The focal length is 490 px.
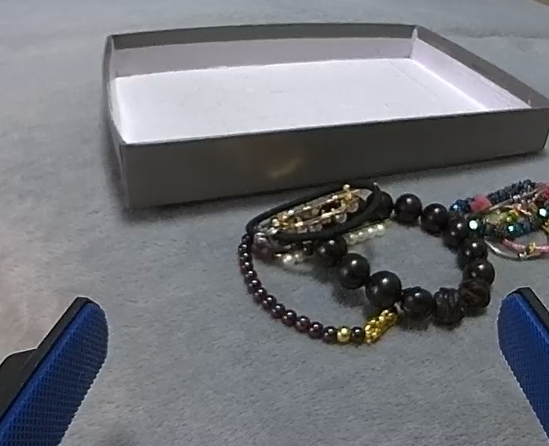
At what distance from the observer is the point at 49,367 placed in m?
0.086

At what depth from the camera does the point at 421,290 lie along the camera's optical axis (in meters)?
0.183

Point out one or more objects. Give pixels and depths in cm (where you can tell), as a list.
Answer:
- empty grey tray (335, 160): 25.1 cm
- thin dark bead strand (296, 314)
- black bead bracelet (406, 267)

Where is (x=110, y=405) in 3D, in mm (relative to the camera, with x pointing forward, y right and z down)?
(148, -55, 62)

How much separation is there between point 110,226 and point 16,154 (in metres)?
0.101

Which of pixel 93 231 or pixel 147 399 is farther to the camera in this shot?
pixel 93 231

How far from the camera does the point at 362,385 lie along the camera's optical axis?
6.37 inches

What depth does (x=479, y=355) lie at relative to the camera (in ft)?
0.566

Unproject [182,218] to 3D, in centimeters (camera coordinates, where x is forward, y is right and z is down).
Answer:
(23.3, -4.5, -0.2)

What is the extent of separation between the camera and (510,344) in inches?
4.11

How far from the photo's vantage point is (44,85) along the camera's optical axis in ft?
1.154

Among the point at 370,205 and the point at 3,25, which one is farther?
the point at 3,25

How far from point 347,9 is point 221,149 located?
1.658 ft

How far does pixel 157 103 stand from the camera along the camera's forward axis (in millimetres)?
330

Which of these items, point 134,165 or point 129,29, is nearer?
point 134,165

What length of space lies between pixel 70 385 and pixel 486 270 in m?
0.172

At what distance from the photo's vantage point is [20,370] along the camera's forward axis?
82 mm

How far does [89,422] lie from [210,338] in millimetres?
55
